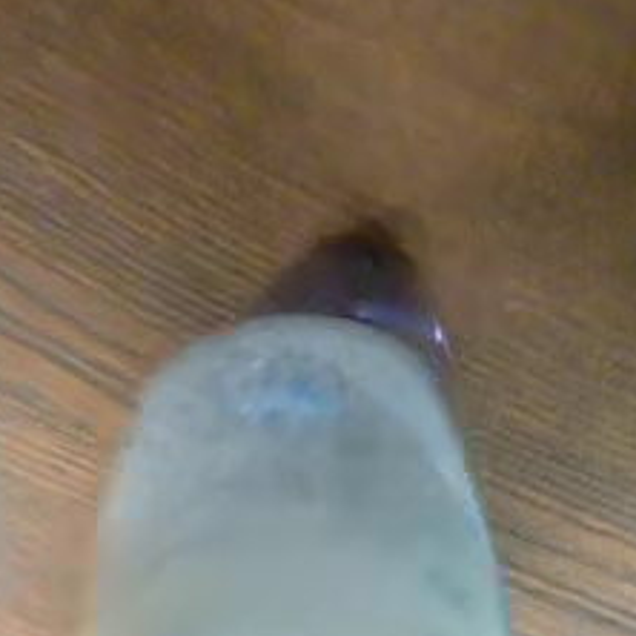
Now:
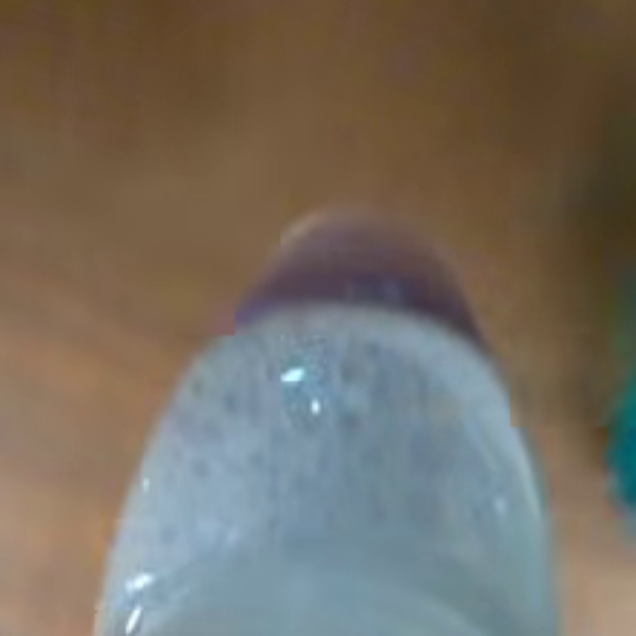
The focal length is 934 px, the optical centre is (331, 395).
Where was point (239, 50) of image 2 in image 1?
[287, 67]
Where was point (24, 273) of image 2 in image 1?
out of view
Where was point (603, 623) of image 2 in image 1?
out of view
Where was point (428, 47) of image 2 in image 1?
[551, 68]
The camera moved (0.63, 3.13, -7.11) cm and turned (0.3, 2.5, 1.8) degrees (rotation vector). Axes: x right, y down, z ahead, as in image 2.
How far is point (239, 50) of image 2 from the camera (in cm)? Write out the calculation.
In image 1: (287, 67)
Lens distortion: small
Without the rotation = (287, 67) rotated by (-0.3, -2.5, -1.8) degrees = (236, 74)
Disparity in y = 74 - 50 = 24 px
Pixels from centre = 74 - 395 = -321 px
Depth = (focal length * move down - pixels from centre * move ahead) / disparity = (934 * 3.13 - (-321) * (-7.11)) / 24 = (2923.42 - 2282.31) / 24 = 641.11 / 24 = 26.7 cm
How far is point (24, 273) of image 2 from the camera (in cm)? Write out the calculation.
In image 1: out of view, so can't triangulate
Estimated depth ~ 27.4 cm
